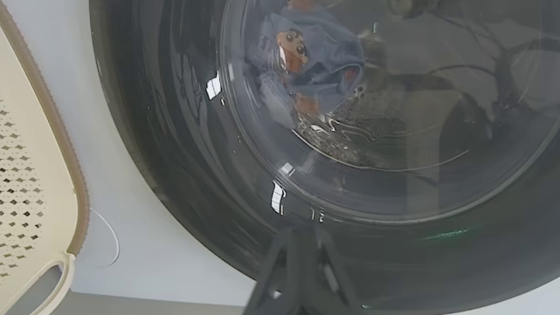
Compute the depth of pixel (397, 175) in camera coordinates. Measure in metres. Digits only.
0.371

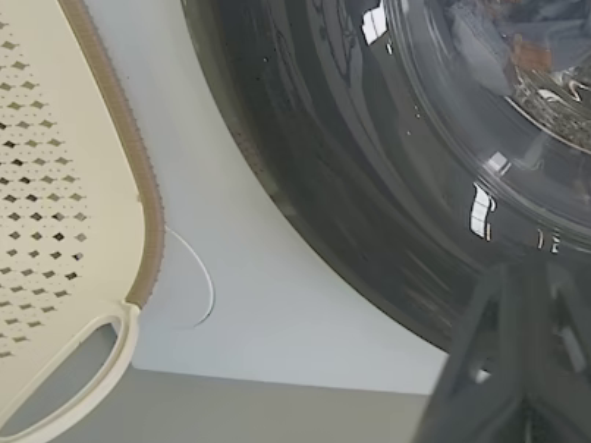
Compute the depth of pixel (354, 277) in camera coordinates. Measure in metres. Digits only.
0.404

